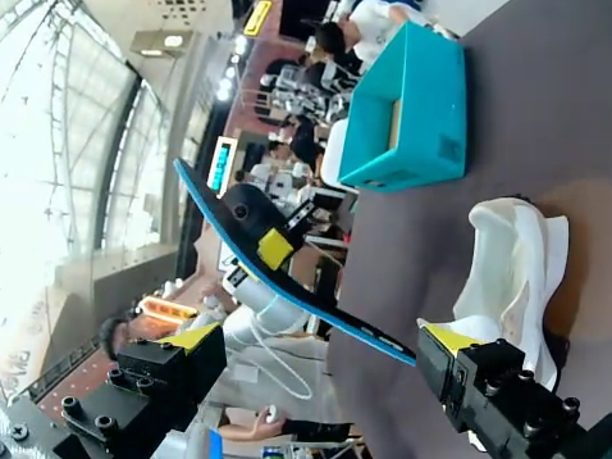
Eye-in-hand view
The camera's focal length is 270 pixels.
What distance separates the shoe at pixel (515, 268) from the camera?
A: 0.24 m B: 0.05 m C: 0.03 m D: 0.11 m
A
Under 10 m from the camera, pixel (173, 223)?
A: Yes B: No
A
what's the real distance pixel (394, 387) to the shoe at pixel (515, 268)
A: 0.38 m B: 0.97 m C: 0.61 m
A
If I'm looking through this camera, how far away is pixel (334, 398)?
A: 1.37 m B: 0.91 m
B
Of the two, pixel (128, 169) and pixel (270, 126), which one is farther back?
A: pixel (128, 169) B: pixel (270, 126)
B
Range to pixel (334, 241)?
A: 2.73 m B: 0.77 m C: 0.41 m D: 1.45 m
A
